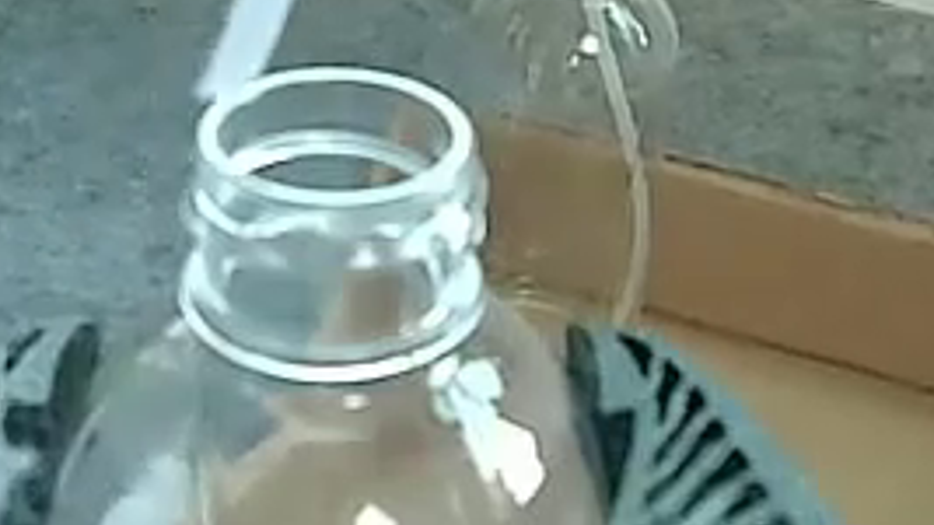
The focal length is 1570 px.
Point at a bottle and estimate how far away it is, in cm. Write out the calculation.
Pixel: (571, 29)
Edges: (473, 7), (669, 7)
Apparent size = 669 - 473 = 196 px
Actual size ≈ 3.7 cm
Depth = focal length * actual size / apparent size = 1570 * 3.7 / 196 = 29.6 cm
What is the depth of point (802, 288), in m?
0.338
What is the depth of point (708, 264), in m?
0.345
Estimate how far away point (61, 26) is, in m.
0.451
